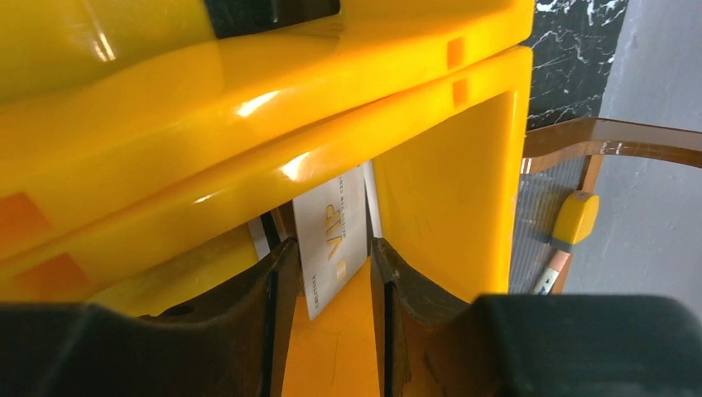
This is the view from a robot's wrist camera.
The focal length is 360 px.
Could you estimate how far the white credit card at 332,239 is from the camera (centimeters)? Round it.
about 16 centimeters
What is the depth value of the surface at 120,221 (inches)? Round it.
about 2 inches
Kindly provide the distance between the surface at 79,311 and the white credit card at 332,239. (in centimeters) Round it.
about 13 centimeters
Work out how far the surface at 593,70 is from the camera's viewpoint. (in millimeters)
about 322 millimeters
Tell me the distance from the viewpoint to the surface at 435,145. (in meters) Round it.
about 0.14 meters
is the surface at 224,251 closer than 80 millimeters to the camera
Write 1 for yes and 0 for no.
0
